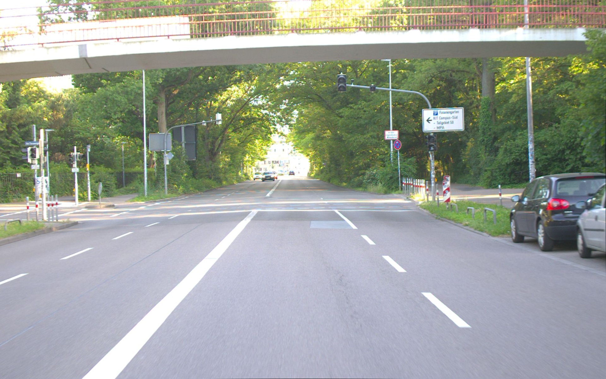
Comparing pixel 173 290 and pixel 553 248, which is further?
pixel 553 248

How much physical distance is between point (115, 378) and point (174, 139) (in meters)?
69.8

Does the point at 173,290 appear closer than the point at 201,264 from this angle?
Yes

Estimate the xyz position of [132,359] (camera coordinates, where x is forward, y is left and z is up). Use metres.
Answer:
(8.77, 1.37, -1.40)

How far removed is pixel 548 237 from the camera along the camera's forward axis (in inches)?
842

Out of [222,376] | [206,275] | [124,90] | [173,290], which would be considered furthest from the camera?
[124,90]

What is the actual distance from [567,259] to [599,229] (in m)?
1.11

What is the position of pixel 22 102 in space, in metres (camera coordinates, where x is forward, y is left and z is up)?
(76.92, 19.83, 5.86)

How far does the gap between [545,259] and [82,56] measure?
62.5 ft

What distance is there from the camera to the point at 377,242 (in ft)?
76.0

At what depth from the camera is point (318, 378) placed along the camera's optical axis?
25.9ft

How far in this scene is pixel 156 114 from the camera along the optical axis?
71.8 meters

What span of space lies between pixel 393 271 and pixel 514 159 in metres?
50.1

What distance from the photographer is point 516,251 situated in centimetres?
2122

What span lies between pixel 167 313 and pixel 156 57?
23784mm

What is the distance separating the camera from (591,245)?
19183mm

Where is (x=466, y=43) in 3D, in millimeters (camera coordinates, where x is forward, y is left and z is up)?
(34334, -5247, 4496)

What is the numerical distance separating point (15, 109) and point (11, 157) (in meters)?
4.43

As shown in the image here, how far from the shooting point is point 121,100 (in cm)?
7371

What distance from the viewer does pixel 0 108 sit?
206 feet

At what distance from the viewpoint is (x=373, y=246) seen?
21813 mm

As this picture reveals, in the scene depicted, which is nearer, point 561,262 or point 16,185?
point 561,262

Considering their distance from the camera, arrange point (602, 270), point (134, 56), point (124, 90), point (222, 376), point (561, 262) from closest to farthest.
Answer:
point (222, 376) < point (602, 270) < point (561, 262) < point (134, 56) < point (124, 90)
